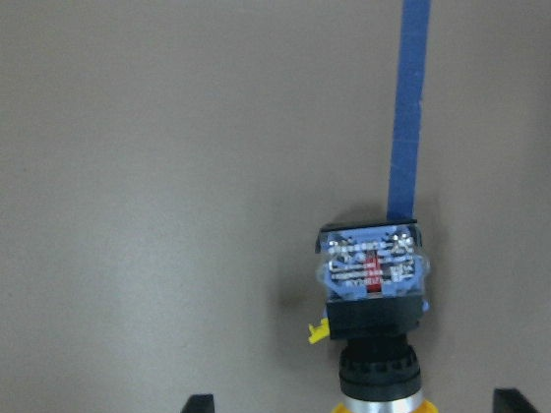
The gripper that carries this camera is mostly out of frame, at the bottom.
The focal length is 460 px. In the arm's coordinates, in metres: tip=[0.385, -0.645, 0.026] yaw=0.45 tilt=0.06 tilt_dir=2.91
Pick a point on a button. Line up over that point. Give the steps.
Button: pixel (375, 324)
Going straight down, the gripper lands at: (350, 401)
Error right in the image ≈ 0.008 m
Error up in the image ≈ 0.028 m
Image right, in the arm's axes = (cos(yaw), sin(yaw)) = (cos(0.45), sin(0.45)) = (0.900, 0.435)
Image up, in the arm's axes = (-sin(yaw), cos(yaw)) = (-0.435, 0.900)
Move = error right × image right + error up × image up = 0.008 × (0.900, 0.435) + 0.028 × (-0.435, 0.900) = (-0.005, 0.029) m
Goal = tip + move = (0.385, -0.645) + (-0.005, 0.029) = (0.380, -0.616) m
Distance to move = √((-0.005)² + 0.029²) = 0.029 m
Lined up to begin with (within 0.02 m)? 0.029 ≥ 0.02, so no
